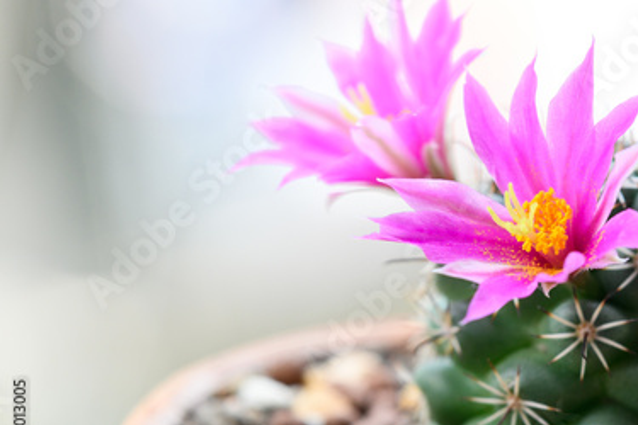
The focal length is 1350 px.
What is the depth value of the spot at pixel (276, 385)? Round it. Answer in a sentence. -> The spot at pixel (276, 385) has a depth from the camera of 25 centimetres.
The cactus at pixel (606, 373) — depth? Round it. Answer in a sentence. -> In camera coordinates, the cactus at pixel (606, 373) has a depth of 19 centimetres.
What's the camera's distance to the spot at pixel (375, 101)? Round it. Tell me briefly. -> The spot at pixel (375, 101) sits 19 centimetres from the camera.
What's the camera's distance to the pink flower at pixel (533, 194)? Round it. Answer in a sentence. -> From where the picture was taken, the pink flower at pixel (533, 194) is about 18 centimetres away.
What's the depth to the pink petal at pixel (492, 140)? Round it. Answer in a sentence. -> Relative to the camera, the pink petal at pixel (492, 140) sits at a depth of 18 centimetres.
